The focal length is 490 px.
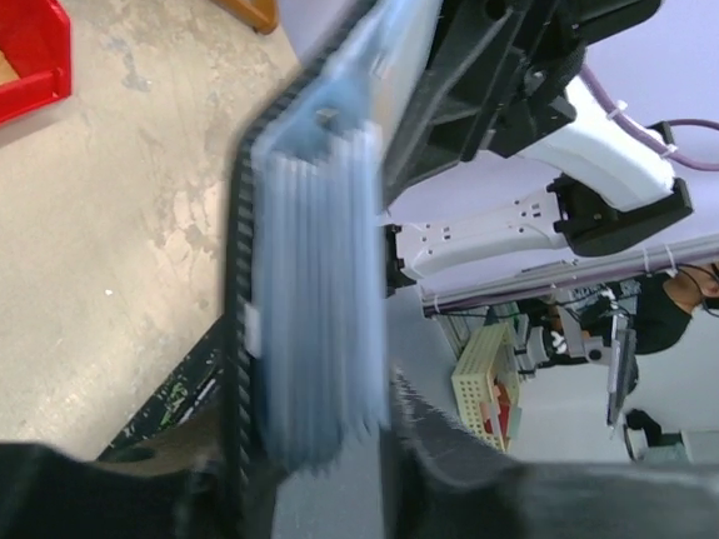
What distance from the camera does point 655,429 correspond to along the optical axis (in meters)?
2.945

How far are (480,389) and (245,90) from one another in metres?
0.718

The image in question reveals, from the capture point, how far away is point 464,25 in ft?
0.535

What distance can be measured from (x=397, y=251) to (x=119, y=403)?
348 mm

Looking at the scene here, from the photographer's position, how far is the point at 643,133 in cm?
41.9

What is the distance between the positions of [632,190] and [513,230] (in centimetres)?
13.8

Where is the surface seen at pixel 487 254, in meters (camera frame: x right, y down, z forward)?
(0.153, -0.018, 0.584)

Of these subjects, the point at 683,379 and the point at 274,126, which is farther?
the point at 683,379

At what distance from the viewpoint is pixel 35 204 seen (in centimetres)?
39.5

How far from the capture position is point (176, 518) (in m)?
0.079

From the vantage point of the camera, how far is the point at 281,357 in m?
0.074

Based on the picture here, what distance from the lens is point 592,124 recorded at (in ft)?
1.213

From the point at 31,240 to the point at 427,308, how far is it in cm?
75.0

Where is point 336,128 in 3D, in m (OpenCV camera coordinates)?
(-0.004, -0.023, 0.081)

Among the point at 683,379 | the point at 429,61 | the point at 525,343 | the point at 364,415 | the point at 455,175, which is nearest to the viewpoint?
the point at 364,415

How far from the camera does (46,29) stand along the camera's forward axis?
370 millimetres

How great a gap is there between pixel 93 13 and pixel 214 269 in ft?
0.915

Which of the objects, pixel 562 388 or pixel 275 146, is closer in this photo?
pixel 275 146

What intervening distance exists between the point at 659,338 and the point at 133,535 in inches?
74.49

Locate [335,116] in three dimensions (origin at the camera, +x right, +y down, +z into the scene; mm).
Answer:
(-4, -25, 81)

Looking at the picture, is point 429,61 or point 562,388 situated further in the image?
point 562,388

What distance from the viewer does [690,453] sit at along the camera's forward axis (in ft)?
9.229

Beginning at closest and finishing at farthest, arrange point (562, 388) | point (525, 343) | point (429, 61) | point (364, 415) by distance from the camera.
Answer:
point (364, 415)
point (429, 61)
point (525, 343)
point (562, 388)
